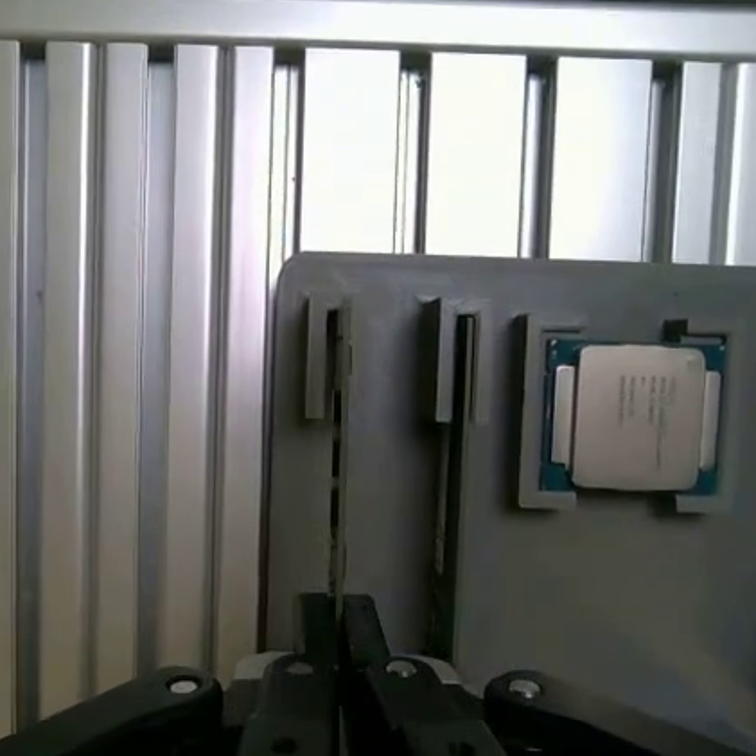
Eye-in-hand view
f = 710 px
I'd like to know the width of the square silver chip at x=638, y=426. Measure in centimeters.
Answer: 3.7
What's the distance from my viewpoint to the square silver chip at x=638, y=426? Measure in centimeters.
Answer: 20.4
